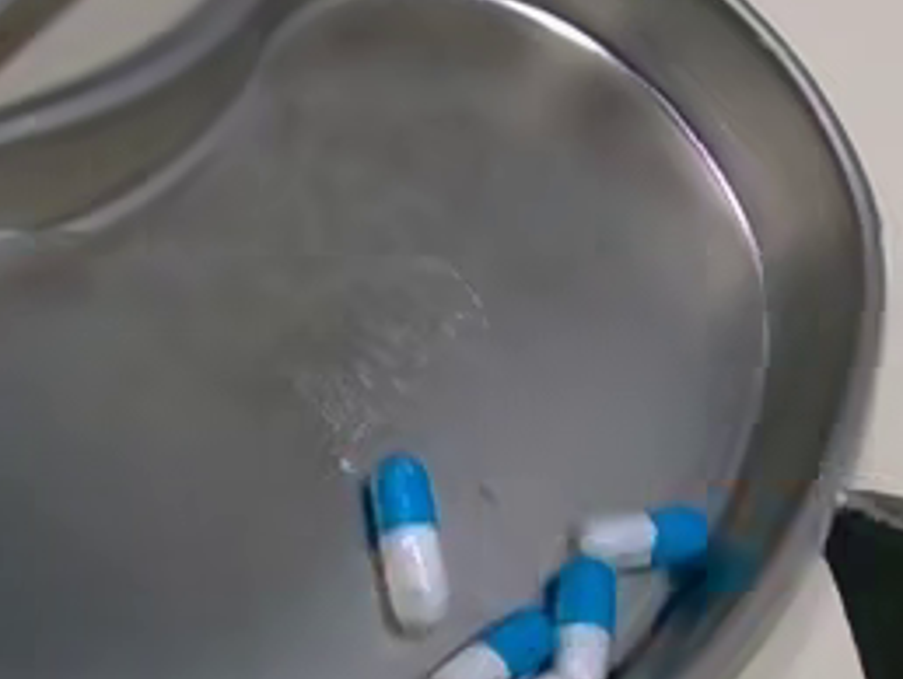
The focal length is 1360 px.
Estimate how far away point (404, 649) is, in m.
0.18
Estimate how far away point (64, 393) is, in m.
0.18
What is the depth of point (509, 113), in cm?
22.5
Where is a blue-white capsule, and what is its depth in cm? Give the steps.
Pixel: (404, 509)
Opposite edges: (394, 456), (422, 632)
Size in the image = √((422 - 394)² + (632 - 456)²) = 178 px
Real size ≈ 2.5 cm
Depth = focal length · real size / size in the image = 1360 · 2.5 / 178 = 19.1 cm
